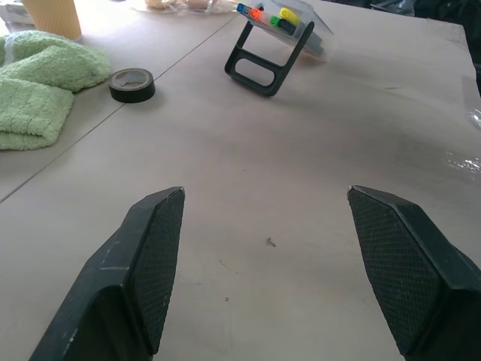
Before the grasp: does the black tape roll at 131,86 fit within a 3.4 inches grip aperture? Yes or no?
yes

Tell me how far it is between the black tape roll at 131,86 and the green cloth at 47,67. Give it in inches.
3.2

Range to the black tape roll at 131,86, in inches?
13.0

So how far away from us is the green cloth at 47,67 in this picture, in inches?
11.9

